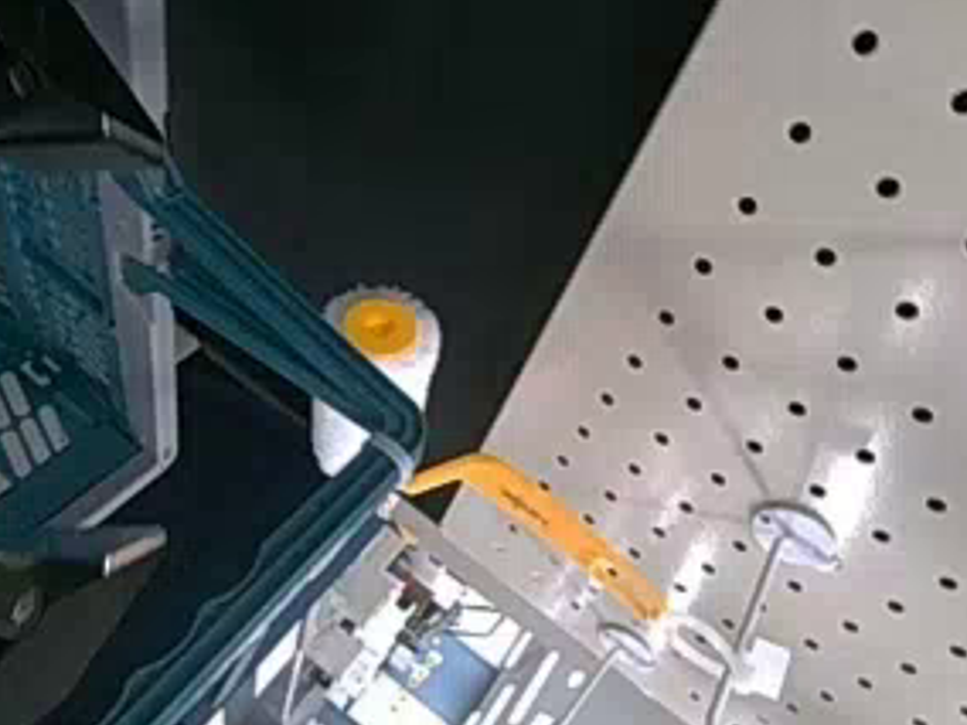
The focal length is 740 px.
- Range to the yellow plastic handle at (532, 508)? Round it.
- 0.28 meters
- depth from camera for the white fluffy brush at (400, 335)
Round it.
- 0.25 meters
